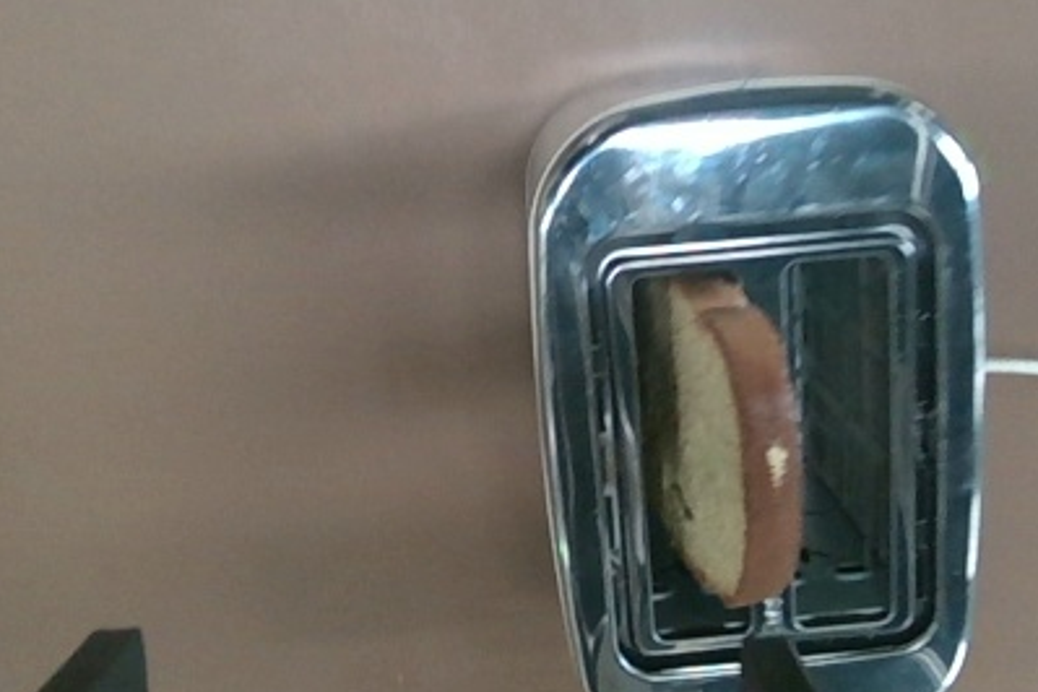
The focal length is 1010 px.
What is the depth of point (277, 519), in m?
0.558
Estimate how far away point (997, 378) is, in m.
0.544
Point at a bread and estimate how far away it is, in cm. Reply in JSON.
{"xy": [719, 412], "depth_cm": 31.6}
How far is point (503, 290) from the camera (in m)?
0.530
